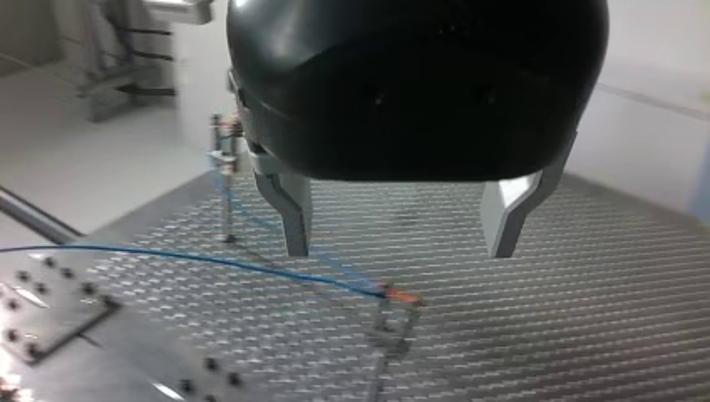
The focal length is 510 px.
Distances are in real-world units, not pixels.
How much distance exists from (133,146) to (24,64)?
3.240 feet

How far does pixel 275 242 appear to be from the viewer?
663 mm

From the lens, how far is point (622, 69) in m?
1.16

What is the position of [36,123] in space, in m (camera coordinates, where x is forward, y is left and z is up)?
(2.191, 1.386, 0.383)

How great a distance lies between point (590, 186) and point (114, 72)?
6.823 ft

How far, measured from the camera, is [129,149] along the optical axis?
6.919 feet

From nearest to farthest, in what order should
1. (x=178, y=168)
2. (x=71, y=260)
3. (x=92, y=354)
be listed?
(x=92, y=354), (x=71, y=260), (x=178, y=168)

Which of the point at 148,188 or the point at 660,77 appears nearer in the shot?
the point at 660,77

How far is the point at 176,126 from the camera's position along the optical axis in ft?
7.61

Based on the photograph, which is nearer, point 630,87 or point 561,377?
point 561,377

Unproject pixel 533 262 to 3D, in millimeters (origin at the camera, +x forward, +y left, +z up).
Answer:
(705, -240, -69)

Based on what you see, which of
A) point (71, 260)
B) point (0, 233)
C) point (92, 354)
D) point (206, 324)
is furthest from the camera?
point (0, 233)

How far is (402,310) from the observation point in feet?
1.95

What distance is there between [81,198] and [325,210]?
142.9cm

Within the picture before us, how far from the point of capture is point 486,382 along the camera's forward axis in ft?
1.74

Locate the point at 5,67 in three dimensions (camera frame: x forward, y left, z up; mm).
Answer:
(2504, 1740, 712)

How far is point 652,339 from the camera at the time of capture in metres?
0.61

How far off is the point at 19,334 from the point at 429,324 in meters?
0.42

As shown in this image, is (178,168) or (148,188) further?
(178,168)

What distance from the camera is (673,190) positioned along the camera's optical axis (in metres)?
1.21

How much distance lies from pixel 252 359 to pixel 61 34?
2792mm

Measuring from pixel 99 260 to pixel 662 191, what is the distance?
3.985 feet

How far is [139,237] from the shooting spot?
0.64m
